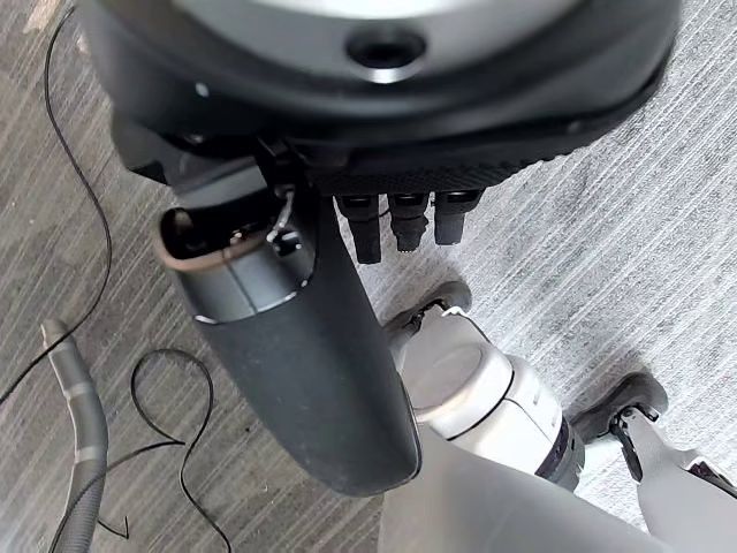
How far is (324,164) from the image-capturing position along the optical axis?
0.06 metres

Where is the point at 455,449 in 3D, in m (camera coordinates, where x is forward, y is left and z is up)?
(0.180, -0.046, -0.084)

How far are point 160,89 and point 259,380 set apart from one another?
0.05 meters

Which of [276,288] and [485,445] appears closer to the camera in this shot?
[276,288]

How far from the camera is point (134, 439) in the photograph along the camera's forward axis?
646mm

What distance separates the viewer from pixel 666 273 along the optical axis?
0.51 m

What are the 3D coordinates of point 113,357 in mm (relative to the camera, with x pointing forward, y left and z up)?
(632, 462, -128)

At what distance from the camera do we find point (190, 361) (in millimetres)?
609

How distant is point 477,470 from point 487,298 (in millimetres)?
409

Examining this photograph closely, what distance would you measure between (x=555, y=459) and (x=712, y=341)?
1.607 feet

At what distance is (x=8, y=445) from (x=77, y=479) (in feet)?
0.74

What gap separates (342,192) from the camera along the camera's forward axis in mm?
73

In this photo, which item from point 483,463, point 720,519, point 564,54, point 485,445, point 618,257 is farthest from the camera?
point 618,257

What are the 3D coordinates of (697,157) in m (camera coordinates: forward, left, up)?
(0.481, -0.462, 0.182)

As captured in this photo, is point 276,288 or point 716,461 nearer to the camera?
point 276,288

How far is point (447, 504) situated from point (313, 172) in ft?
0.49

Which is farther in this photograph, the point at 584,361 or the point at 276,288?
the point at 584,361

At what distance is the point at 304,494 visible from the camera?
1.982ft

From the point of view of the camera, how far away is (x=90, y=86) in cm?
58.8

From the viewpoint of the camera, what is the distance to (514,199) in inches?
20.51

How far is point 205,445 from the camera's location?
2.065 ft

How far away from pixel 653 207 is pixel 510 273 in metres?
0.21

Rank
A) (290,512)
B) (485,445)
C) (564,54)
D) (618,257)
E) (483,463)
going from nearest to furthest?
(564,54), (483,463), (485,445), (618,257), (290,512)
